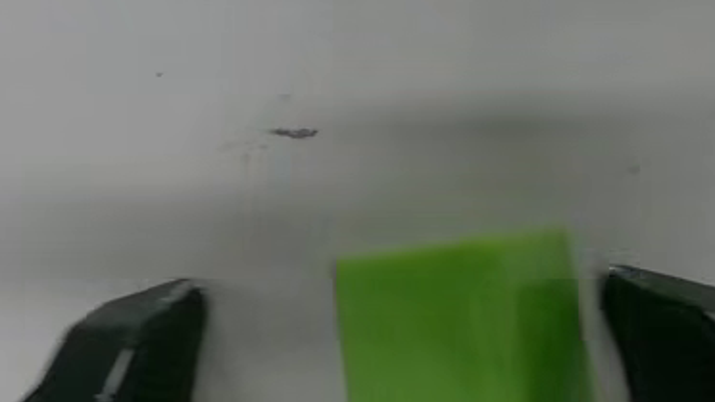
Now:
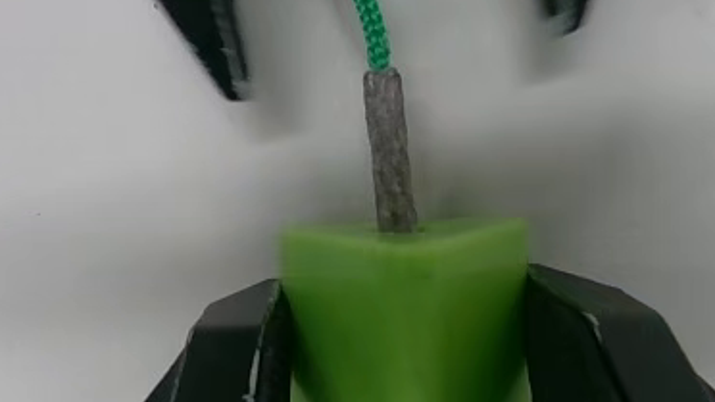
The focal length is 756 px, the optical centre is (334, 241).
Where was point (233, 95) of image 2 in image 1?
moved
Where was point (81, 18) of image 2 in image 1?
out of view
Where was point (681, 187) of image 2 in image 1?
[562, 7]
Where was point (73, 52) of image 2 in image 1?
out of view
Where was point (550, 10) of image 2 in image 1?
moved
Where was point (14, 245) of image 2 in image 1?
out of view
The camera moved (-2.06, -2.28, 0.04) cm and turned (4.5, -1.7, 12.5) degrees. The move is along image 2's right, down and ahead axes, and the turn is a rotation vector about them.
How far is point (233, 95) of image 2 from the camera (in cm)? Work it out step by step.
In image 1: it moved, so can't triangulate
Depth by eye ≈ 8.7 cm
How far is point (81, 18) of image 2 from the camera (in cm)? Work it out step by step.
In image 1: out of view, so can't triangulate
Depth by eye ≈ 11.1 cm
